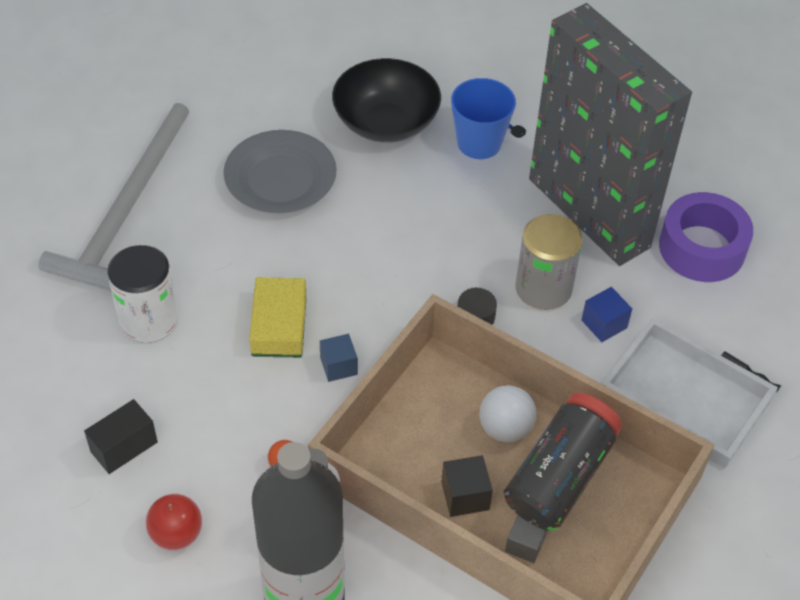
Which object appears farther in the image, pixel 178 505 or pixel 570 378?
pixel 570 378

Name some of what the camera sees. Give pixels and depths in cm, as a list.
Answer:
- cap (479, 303): 172.6 cm
- jar (563, 461): 148.6 cm

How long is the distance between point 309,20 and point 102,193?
0.444 meters

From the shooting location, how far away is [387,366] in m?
1.627

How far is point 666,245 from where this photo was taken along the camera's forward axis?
179.4 centimetres

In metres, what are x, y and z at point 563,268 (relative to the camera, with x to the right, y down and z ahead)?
(0.201, -0.039, 1.689)

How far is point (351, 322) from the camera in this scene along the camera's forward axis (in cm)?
174.0

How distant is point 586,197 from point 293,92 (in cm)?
47.3

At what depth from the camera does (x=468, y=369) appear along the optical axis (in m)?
1.697

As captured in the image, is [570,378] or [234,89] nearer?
[570,378]

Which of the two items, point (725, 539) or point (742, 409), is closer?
point (725, 539)

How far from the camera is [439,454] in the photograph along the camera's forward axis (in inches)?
63.87

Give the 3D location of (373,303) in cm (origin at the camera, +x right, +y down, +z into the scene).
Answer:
(-3.4, 0.4, 175.9)

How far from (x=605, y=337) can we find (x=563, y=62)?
1.134 feet

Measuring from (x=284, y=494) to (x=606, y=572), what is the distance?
0.442m

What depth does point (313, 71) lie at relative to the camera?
2.014 meters

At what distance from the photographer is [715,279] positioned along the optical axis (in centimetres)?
178.8

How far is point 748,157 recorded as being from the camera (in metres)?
1.929
